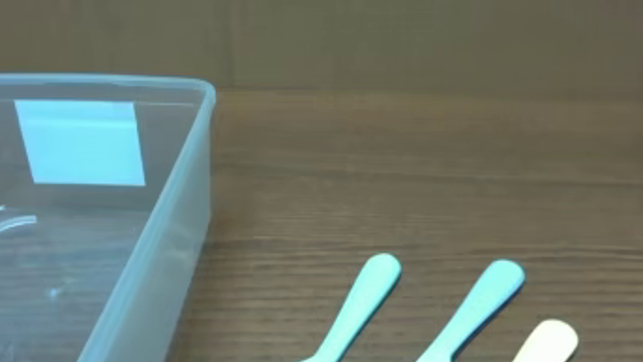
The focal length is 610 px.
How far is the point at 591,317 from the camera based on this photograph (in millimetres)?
347

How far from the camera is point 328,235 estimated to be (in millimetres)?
413

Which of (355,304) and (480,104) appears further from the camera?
(480,104)

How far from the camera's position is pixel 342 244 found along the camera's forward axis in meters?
0.405

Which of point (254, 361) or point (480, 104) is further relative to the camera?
point (480, 104)

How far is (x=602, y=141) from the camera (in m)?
0.532

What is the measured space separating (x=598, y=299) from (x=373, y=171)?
0.632ft

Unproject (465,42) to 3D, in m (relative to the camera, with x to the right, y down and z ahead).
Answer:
(0.138, -0.132, 0.593)

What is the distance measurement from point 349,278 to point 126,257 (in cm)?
14.5

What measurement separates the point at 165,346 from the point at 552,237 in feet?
0.863

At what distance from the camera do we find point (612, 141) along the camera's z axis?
20.94 inches

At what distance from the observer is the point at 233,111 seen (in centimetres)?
57.9

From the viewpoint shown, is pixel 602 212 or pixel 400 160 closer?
pixel 602 212

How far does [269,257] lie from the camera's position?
15.46 inches

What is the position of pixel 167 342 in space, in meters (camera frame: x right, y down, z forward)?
(-0.082, 0.086, 0.317)

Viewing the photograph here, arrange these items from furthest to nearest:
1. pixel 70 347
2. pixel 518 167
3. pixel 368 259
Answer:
1. pixel 518 167
2. pixel 368 259
3. pixel 70 347

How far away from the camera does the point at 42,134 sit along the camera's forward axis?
40.6cm

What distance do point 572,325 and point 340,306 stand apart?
13.2cm

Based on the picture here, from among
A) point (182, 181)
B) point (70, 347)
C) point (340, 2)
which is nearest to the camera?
point (182, 181)

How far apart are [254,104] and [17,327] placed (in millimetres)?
321

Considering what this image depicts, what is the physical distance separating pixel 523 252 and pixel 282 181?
0.185m

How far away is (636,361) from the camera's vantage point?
1.050 feet

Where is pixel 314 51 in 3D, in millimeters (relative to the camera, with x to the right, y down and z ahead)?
(-7, -126, 604)
